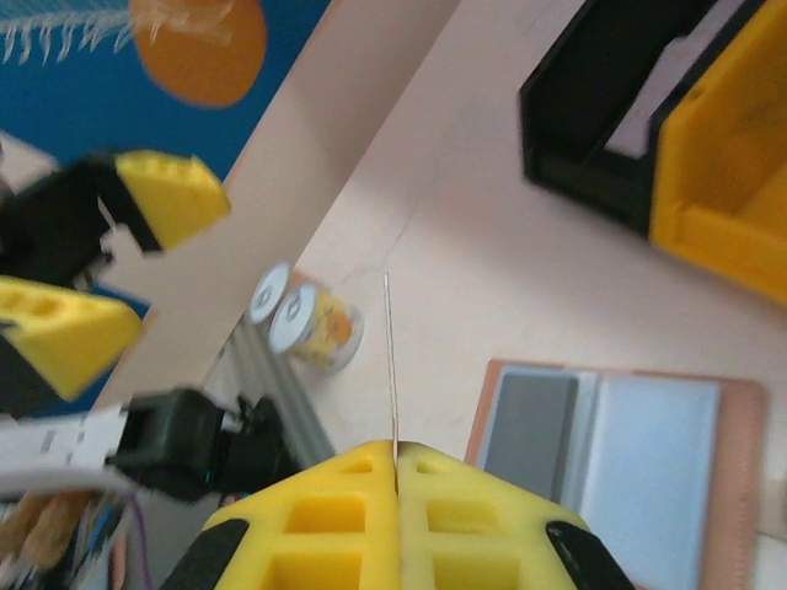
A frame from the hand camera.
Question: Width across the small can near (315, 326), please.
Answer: 3.7 inches

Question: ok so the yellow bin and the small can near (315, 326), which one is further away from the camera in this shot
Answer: the small can

